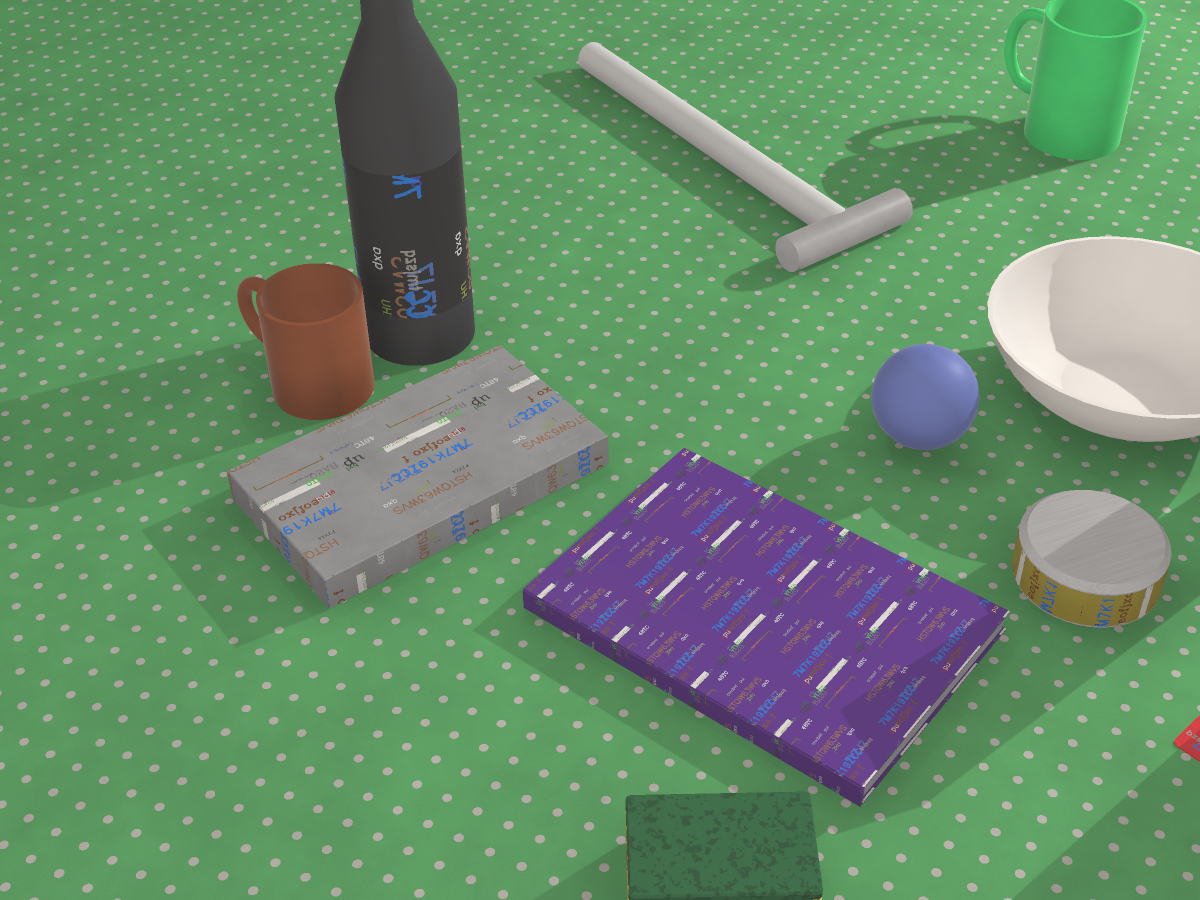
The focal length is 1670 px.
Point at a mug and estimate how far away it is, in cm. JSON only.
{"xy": [312, 352], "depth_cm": 105.5}
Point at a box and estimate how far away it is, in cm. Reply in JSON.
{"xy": [416, 473], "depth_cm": 101.5}
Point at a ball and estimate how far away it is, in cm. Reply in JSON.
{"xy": [925, 396], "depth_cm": 101.8}
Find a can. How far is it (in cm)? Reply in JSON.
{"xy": [1091, 558], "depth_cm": 94.0}
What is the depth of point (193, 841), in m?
0.845
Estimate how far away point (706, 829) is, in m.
0.803
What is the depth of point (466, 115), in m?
1.383
